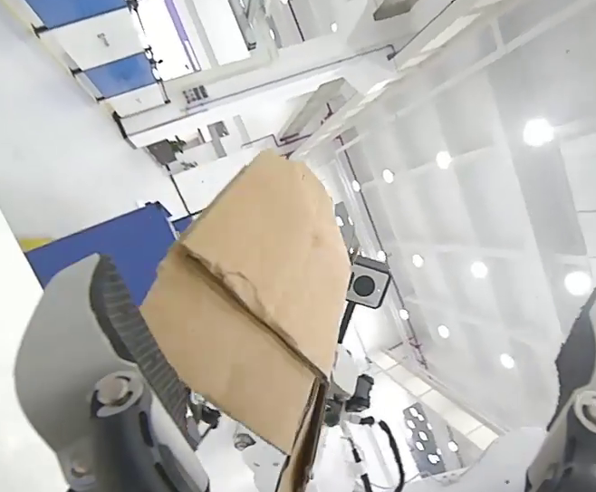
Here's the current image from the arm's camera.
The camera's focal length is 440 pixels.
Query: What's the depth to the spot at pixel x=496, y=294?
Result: 22.2 ft
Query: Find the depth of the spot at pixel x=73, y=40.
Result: 16.0 ft
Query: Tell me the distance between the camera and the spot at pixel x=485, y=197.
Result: 21.1 ft
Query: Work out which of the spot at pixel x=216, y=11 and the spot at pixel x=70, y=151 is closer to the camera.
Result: the spot at pixel x=70, y=151
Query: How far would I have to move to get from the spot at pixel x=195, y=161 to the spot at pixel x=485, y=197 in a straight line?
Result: 15.7 ft
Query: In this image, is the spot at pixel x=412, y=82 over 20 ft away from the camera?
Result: yes
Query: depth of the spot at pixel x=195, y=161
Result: 25.1 ft
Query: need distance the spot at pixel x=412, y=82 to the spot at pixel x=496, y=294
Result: 12.5 ft
